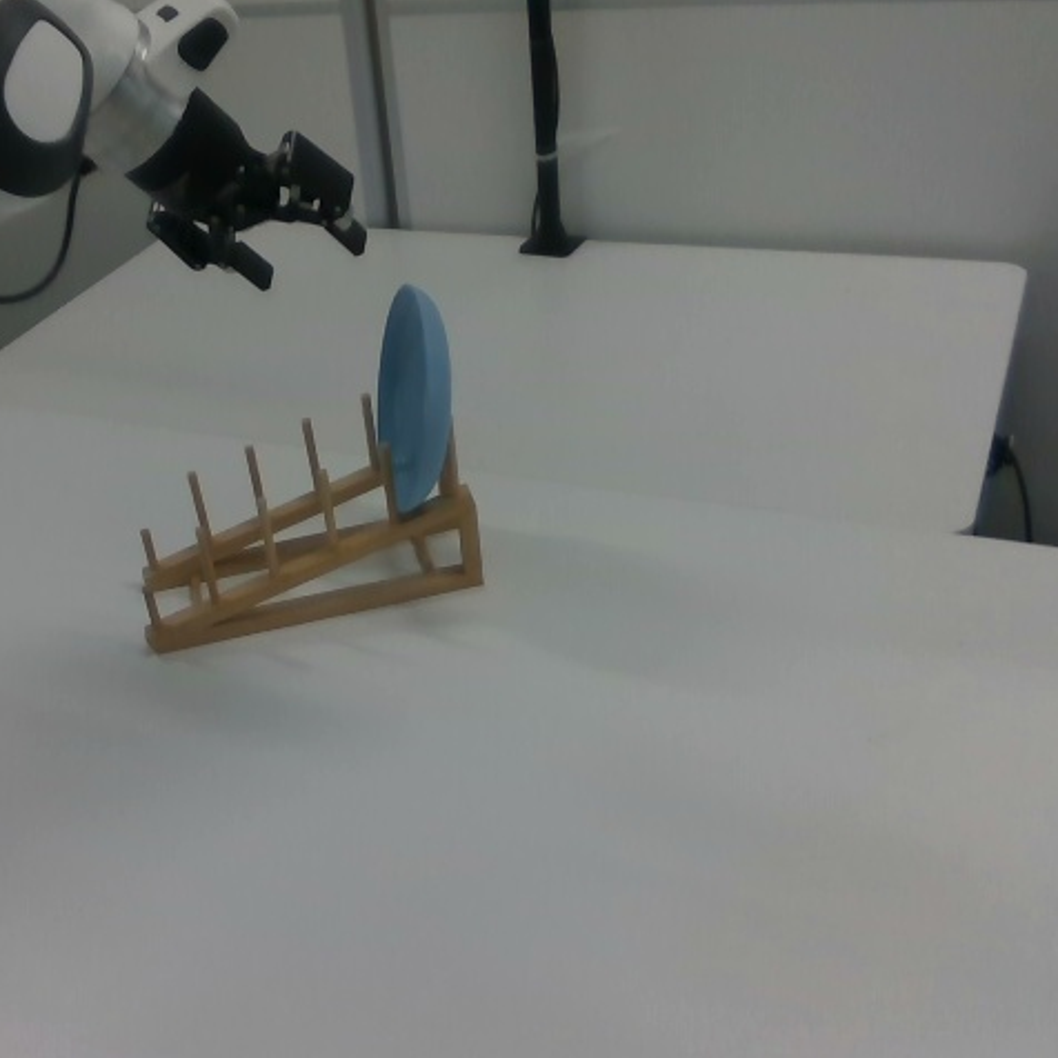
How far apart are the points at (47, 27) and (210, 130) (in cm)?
14.3
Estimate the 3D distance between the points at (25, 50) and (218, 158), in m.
0.169
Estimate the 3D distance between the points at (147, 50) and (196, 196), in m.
0.098
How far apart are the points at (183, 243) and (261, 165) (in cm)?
10.1
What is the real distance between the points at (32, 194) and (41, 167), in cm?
1.7
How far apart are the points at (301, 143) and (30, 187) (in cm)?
21.0
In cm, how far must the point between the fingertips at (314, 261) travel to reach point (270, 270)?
4.4
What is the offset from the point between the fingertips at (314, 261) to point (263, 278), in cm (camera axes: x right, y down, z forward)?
-3.9, 0.9, 1.9
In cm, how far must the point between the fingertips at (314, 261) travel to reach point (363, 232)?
5.6
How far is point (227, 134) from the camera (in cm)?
88.1
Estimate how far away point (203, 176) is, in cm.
87.6
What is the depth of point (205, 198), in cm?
88.8
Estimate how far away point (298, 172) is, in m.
0.885
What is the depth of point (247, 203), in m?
0.911
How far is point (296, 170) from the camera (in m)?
0.883
